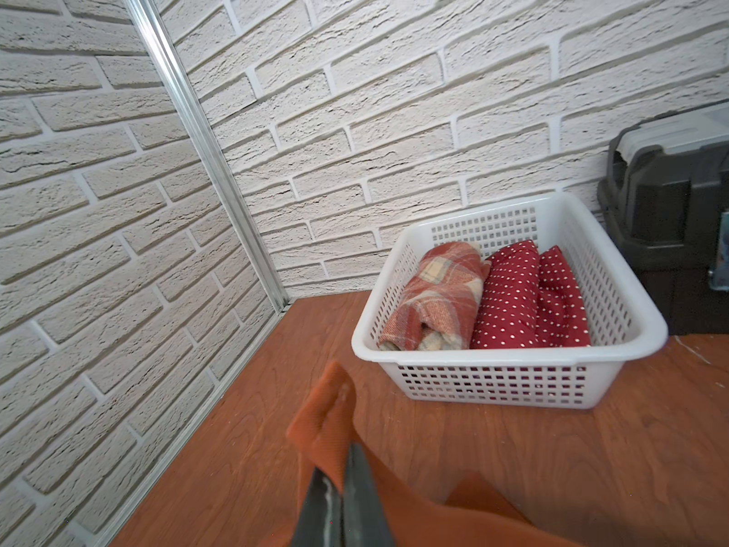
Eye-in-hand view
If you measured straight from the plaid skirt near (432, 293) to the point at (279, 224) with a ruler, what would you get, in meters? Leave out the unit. 0.438
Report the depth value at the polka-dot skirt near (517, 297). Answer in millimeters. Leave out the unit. 388
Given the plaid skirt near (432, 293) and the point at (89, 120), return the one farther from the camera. point at (89, 120)
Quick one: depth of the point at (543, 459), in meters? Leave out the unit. 0.295
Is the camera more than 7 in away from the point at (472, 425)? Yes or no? yes
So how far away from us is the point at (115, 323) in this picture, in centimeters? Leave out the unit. 43.3
